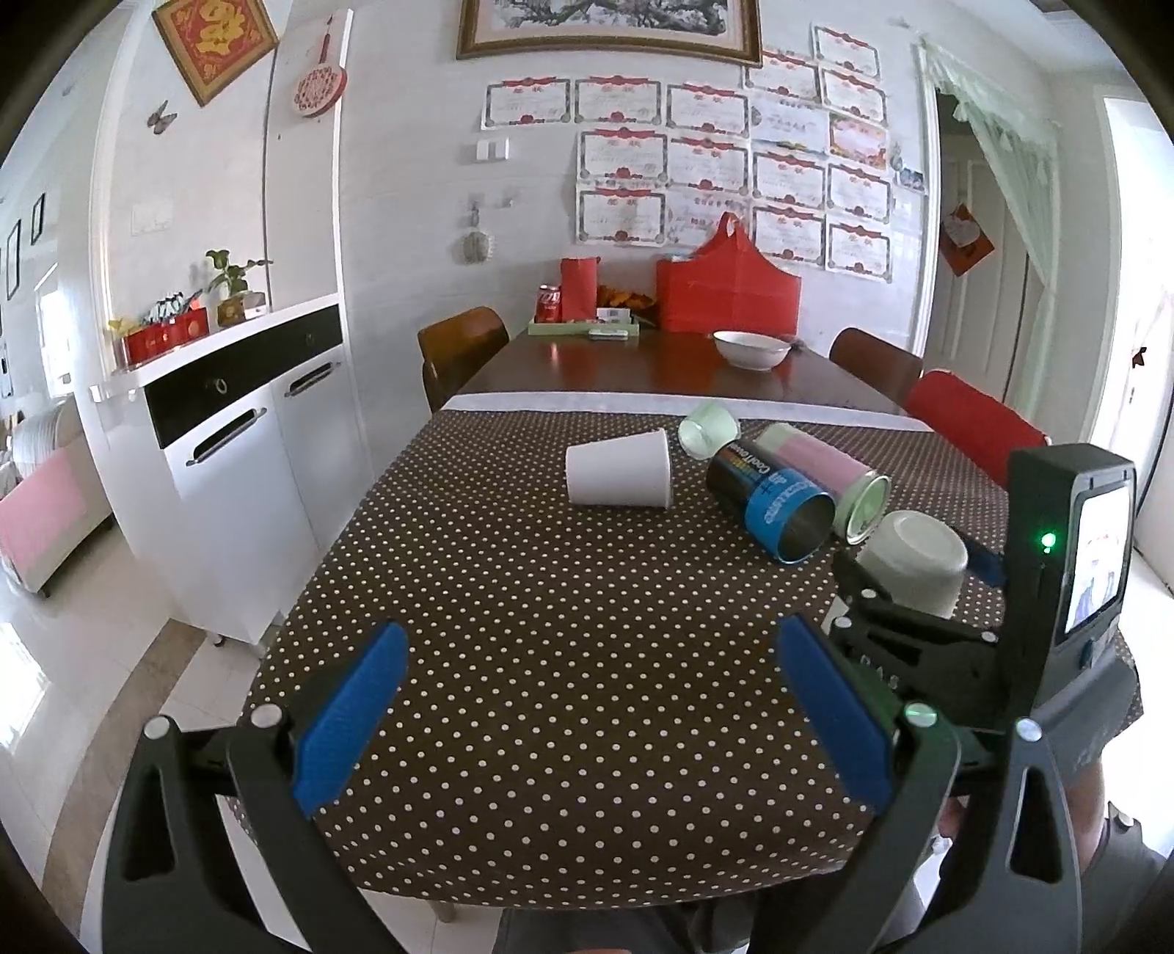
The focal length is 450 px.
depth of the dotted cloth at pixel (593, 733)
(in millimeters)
223
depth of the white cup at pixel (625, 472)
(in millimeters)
384
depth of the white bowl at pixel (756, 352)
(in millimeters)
853
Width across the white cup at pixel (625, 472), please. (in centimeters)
5.9
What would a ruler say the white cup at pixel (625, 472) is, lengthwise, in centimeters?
9.1
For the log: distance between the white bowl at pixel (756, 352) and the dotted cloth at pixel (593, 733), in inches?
32.5
